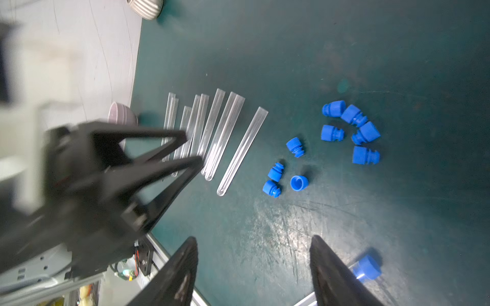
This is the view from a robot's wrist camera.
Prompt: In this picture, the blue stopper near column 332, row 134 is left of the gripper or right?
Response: right

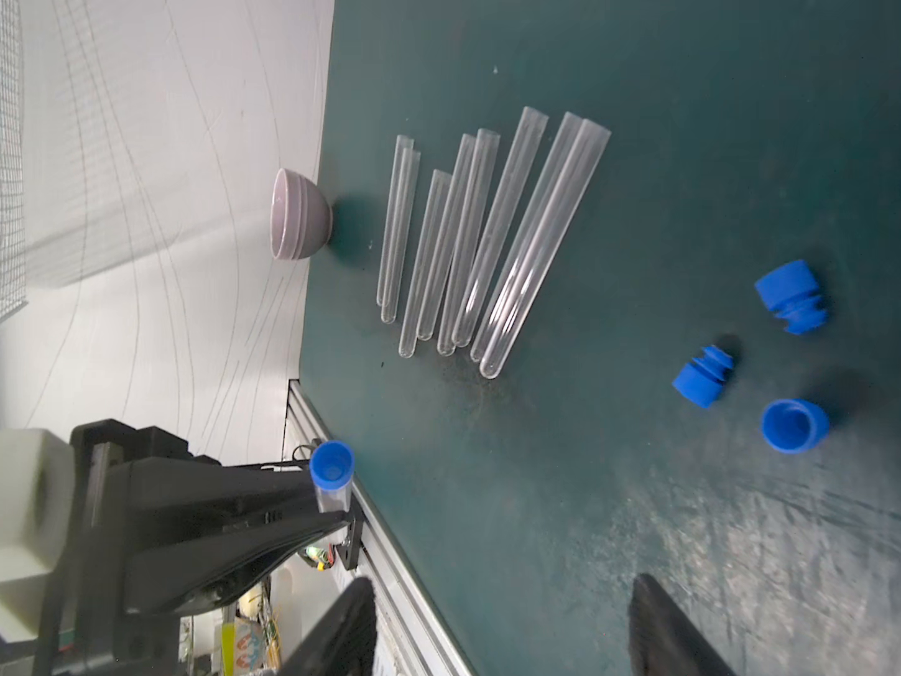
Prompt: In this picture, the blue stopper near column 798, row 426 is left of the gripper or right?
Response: right

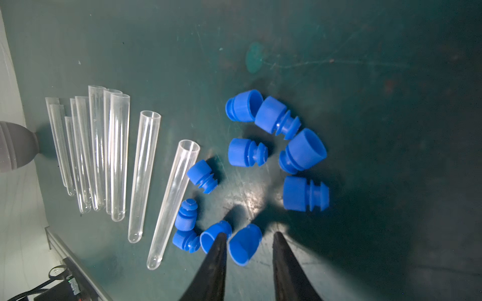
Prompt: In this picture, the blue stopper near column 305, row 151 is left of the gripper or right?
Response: right

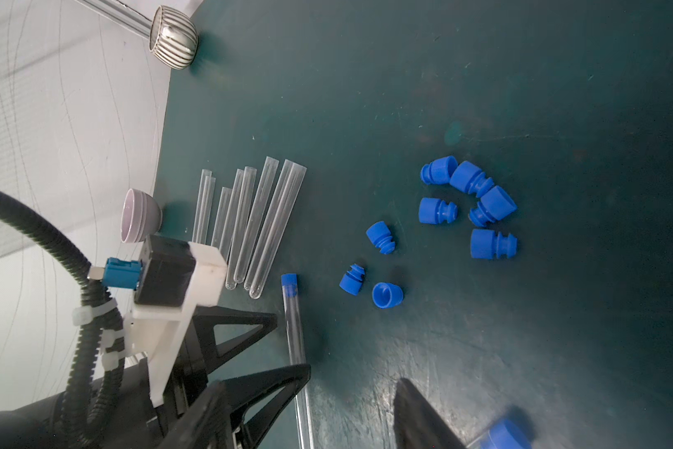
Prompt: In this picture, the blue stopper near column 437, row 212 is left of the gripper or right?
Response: right

